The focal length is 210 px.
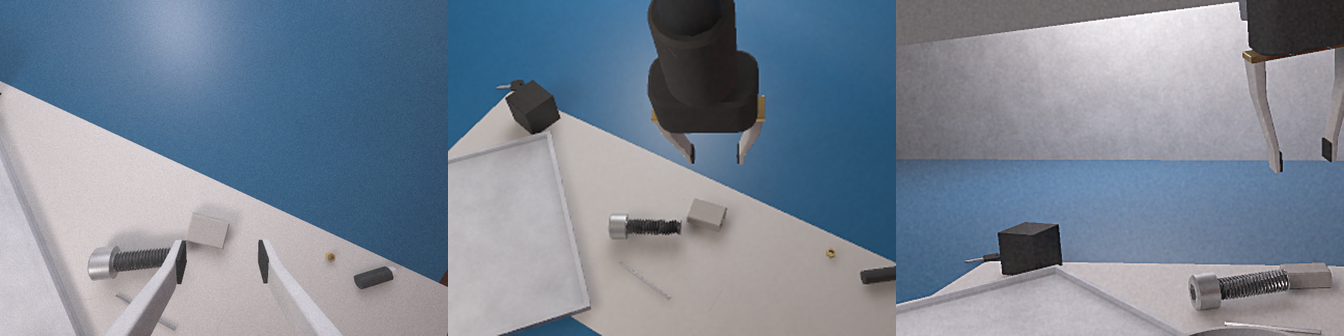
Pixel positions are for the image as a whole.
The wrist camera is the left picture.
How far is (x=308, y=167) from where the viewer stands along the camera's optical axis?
26.0 centimetres

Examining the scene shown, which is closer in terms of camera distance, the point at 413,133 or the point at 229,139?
the point at 229,139

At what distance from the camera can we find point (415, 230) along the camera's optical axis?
0.887 ft

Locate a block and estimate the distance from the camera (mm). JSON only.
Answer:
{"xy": [207, 230], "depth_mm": 227}

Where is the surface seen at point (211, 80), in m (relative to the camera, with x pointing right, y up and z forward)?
(-0.015, 0.105, 0.253)

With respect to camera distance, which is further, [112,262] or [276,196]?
[276,196]

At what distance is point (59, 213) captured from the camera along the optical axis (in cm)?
22.7

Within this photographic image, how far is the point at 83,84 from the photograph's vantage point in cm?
23.7

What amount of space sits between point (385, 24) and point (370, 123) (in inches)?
5.37

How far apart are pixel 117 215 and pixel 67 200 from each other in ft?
0.179

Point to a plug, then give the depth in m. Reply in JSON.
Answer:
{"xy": [374, 277], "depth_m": 0.247}

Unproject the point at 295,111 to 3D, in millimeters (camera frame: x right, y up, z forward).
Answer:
(89, 70, 262)

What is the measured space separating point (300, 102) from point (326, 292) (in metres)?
0.233

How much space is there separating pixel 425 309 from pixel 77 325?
0.409 meters

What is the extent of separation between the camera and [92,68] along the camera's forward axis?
0.239 metres

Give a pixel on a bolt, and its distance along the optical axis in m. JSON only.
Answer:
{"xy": [118, 261], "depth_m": 0.208}

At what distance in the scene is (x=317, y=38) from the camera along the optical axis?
27.0cm

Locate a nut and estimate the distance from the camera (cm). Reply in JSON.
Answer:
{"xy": [331, 258], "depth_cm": 25.4}

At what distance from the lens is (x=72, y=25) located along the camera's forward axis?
0.785 feet

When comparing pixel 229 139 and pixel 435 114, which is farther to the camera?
pixel 435 114

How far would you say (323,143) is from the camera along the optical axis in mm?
263
